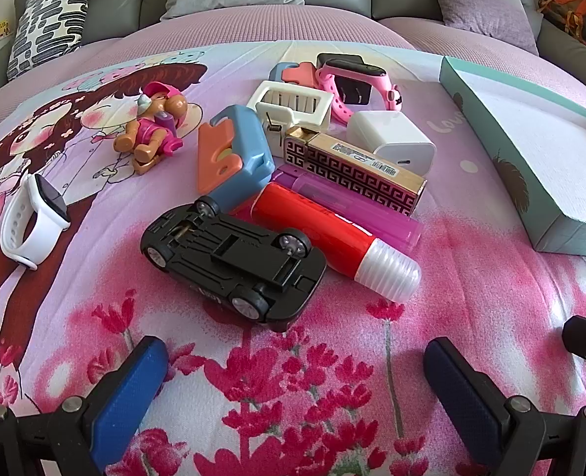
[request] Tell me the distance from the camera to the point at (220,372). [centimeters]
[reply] 9.7 cm.
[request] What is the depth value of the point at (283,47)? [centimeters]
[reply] 32.5 cm.
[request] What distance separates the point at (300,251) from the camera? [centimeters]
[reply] 10.9 cm.
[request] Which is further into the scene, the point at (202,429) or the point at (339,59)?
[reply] The point at (339,59).
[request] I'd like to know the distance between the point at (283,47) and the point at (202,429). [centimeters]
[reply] 38.7 cm.
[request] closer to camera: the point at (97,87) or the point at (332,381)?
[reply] The point at (332,381).
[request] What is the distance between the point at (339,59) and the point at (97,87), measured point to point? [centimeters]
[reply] 28.9 cm.
